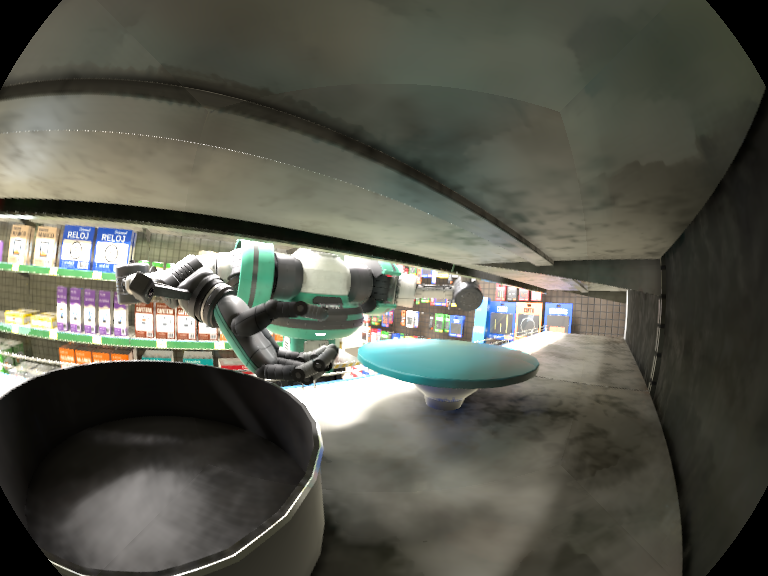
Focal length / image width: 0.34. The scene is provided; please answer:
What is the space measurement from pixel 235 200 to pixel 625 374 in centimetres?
76.1

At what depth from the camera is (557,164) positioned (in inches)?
5.02

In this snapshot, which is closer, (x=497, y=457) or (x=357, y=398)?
(x=497, y=457)

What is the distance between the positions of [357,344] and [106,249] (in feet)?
13.34

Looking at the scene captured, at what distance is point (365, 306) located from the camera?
0.82 metres

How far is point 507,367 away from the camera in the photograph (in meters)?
0.26

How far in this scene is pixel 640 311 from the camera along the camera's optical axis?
520 mm

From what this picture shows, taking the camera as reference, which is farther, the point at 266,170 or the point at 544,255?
the point at 544,255

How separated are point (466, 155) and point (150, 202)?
0.33 meters

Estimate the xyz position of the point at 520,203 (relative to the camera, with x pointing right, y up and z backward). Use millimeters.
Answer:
(122, 76, -203)

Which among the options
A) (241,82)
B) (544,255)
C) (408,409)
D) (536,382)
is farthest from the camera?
(536,382)

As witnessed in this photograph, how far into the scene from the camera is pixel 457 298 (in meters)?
0.79

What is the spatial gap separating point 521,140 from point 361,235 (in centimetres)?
29.1

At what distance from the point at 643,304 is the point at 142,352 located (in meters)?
2.53

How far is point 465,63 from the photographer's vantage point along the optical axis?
0.229ft

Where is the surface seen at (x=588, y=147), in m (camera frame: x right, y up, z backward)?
(0.116, 0.080, -0.100)

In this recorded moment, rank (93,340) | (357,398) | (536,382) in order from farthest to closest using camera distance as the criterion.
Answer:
(93,340), (536,382), (357,398)

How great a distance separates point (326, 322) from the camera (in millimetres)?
633

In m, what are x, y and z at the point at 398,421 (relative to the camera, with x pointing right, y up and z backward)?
(0.017, -0.157, -0.279)

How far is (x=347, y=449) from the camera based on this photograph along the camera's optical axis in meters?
0.21

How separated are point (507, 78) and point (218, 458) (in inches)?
11.79

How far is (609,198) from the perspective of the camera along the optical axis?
0.15 m

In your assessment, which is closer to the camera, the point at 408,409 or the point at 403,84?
the point at 403,84
